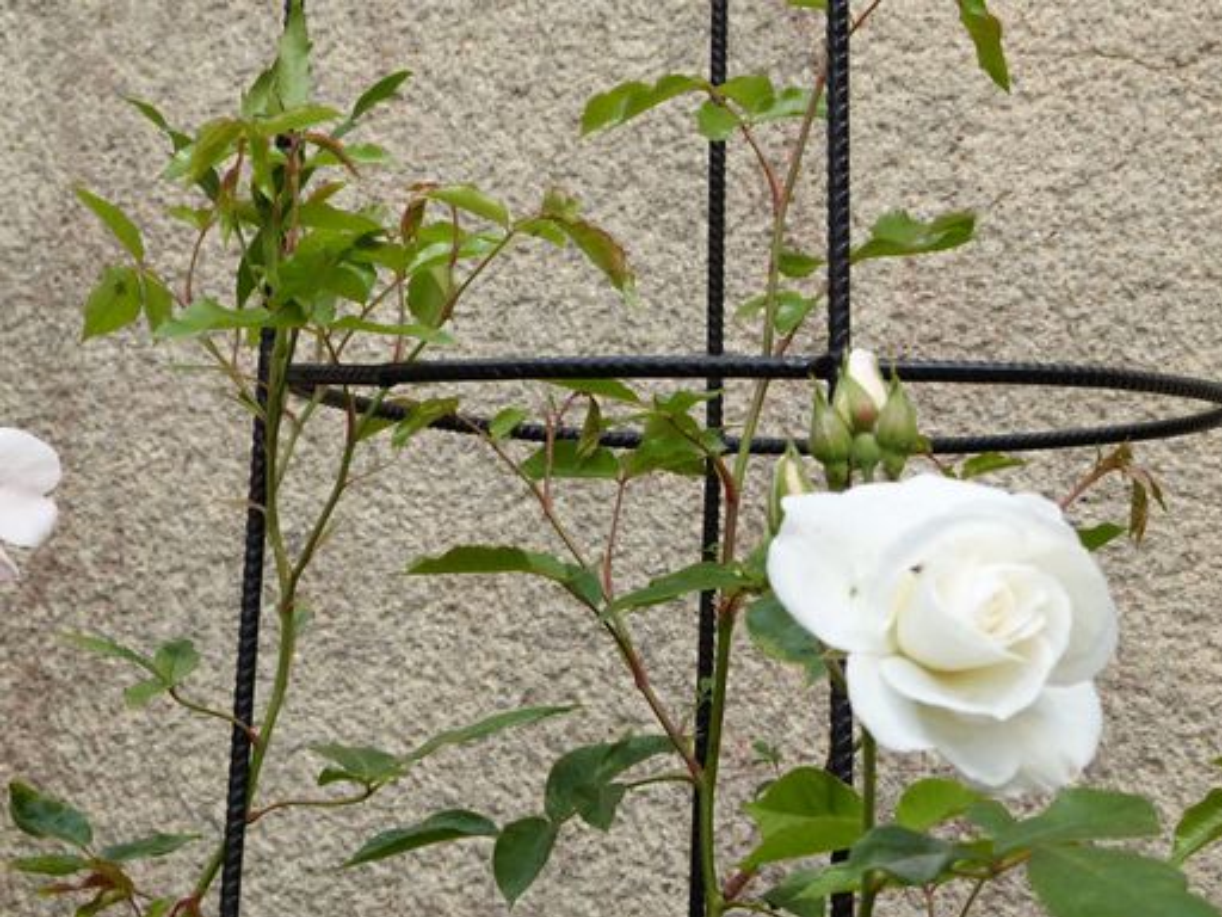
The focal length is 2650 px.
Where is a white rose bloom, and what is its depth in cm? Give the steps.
Position in the image: (955, 622)
Edge pixels: (788, 497), (1096, 736)
Size in pixels = √((1096 - 788)² + (736 - 497)²) = 390 px
Real size ≈ 8.8 cm
Depth = focal length × real size / size in pixels = 2650 × 8.8 / 390 = 59.8 cm
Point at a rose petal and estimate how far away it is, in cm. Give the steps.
Position in the image: (853, 555)
Edge pixels: (793, 614), (927, 476)
Size in pixels = √((927 - 793)² + (614 - 476)²) = 192 px
Real size ≈ 4.4 cm
Depth = focal length × real size / size in pixels = 2650 × 4.4 / 192 = 60.7 cm
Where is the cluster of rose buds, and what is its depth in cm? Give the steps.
Position in the image: (862, 423)
Edge pixels: (843, 488), (872, 354)
Size in pixels = √((872 - 843)² + (488 - 354)²) = 137 px
Real size ≈ 3.5 cm
Depth = focal length × real size / size in pixels = 2650 × 3.5 / 137 = 67.7 cm
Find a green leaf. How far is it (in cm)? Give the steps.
Position in the image: (511, 567)
Edge pixels: (414, 562), (600, 583)
Size in pixels = √((600 - 414)² + (583 - 562)²) = 187 px
Real size ≈ 5.9 cm
Depth = focal length × real size / size in pixels = 2650 × 5.9 / 187 = 83.6 cm
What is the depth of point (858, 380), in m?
0.68
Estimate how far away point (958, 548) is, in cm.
60.2
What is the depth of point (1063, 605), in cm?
60.2
